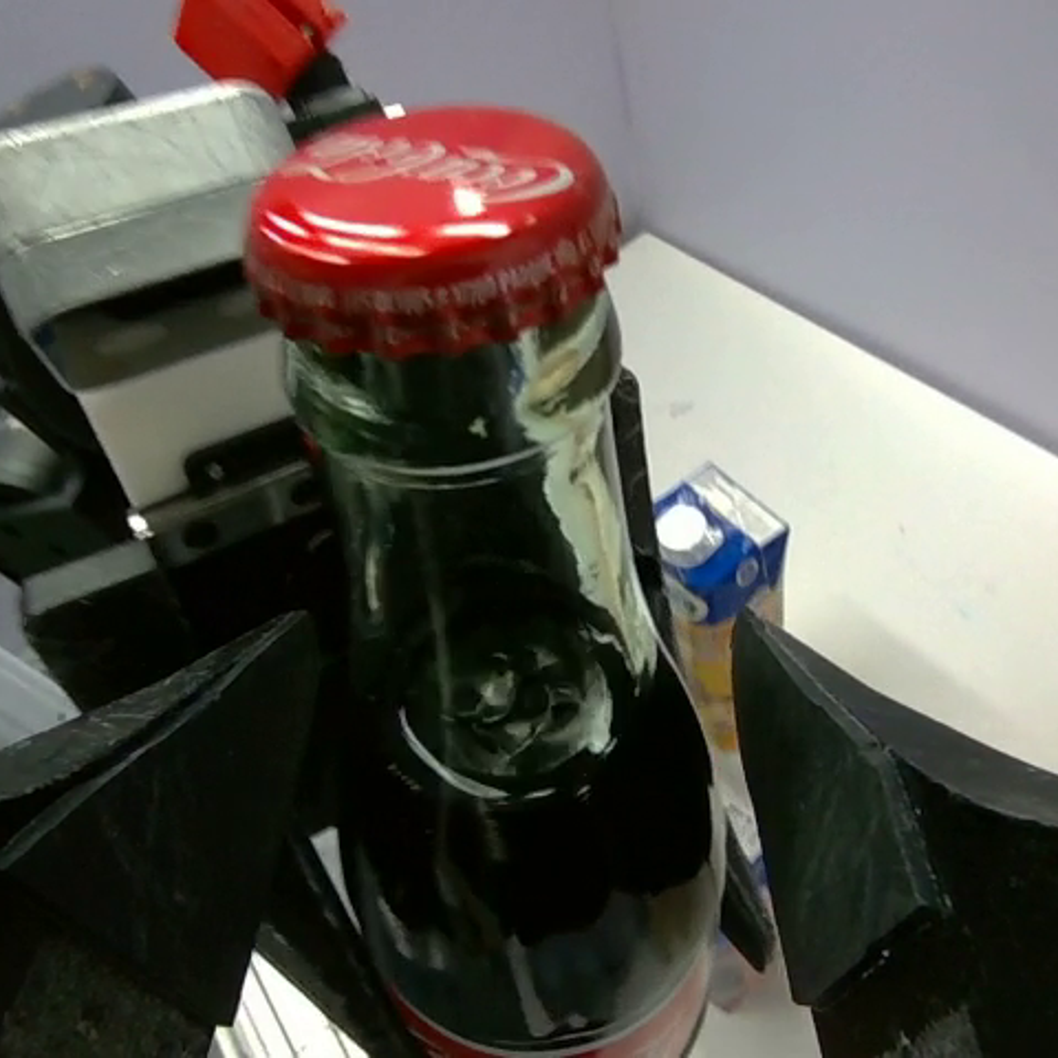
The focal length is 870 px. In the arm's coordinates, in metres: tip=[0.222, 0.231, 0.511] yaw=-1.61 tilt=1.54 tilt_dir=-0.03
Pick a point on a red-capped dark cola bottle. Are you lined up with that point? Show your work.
Red-capped dark cola bottle: at (530, 827)
Where the gripper would land if lowered vertically: (520, 632)
Error right in the picture ≈ 0.004 m
Error up in the picture ≈ -0.038 m
Picture right, in the arm's axes = (cos(yaw), sin(yaw)) = (cos(-1.61), sin(-1.61)) = (-0.039, -0.999)
Picture up, in the arm's axes = (-sin(yaw), cos(yaw)) = (0.999, -0.039)
Move = error right * picture right + error up * picture up = 0.004 * (-0.039, -0.999) + (-0.038) * (0.999, -0.039) = (-0.038, -0.003) m
New position = tip + move = (0.222, 0.231) + (-0.038, -0.003) = (0.184, 0.228) m
Length of the move = sqrt((-0.038)^2 + (-0.003)^2) = 0.038 m
Lined up (within 0.02 m)? 0.038 >= 0.02, so no
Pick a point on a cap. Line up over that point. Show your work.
Cap: at (441, 230)
Where the gripper would land if lowered vertically: (520, 632)
Error right in the picture ≈ 0.013 m, ignoring height (the point only appears left of the landing spot because of the viewpoint)
Error up in the picture ≈ -0.006 m, ignoring height (the point only appears above the landing spot because of the viewpoint)
Picture right, in the arm's axes = (cos(yaw), sin(yaw)) = (cos(-1.61), sin(-1.61)) = (-0.039, -0.999)
Picture up, in the arm's axes = (-sin(yaw), cos(yaw)) = (0.999, -0.039)
Move = error right * picture right + error up * picture up = 0.013 * (-0.039, -0.999) + (-0.006) * (0.999, -0.039) = (-0.007, -0.013) m
New position = tip + move = (0.222, 0.231) + (-0.007, -0.013) = (0.215, 0.218) m
Length of the move = sqrt((-0.007)^2 + (-0.013)^2) = 0.015 m
Already lined up (within 0.02 m)? 0.015 < 0.02, so yes
